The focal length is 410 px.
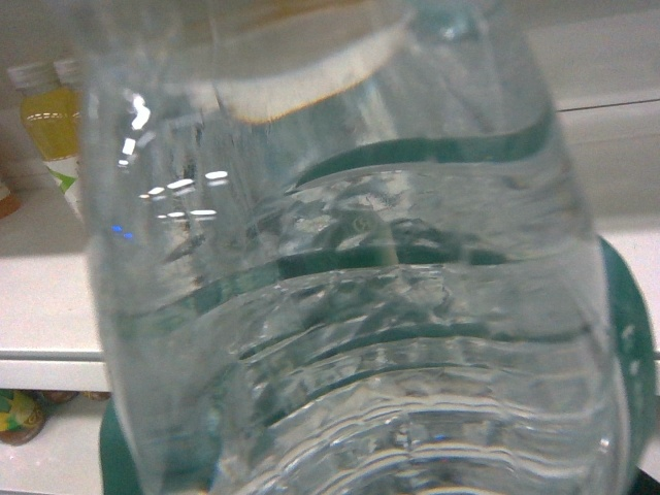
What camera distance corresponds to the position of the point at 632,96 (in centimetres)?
45.6

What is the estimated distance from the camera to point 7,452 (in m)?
0.63

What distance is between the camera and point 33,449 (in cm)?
63.1

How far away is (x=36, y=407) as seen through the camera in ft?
2.08

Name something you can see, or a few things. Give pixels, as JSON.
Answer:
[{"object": "yellow bottle", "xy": [45, 114]}, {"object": "water bottle", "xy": [350, 268]}]
